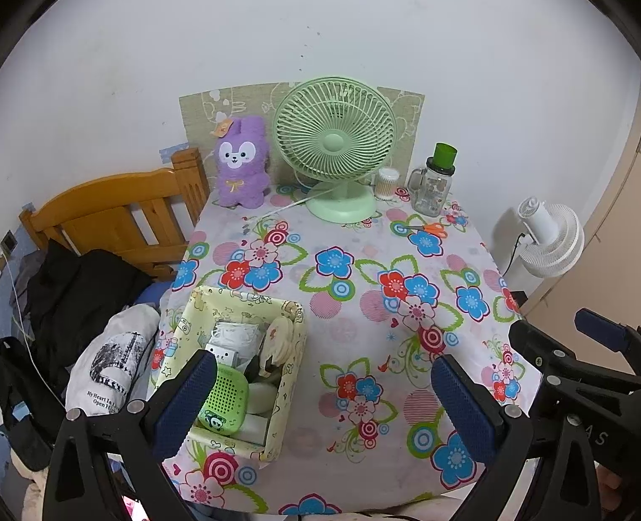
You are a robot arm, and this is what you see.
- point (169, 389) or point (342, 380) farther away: Point (342, 380).
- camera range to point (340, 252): 0.522 metres.
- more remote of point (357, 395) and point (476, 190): Point (476, 190).
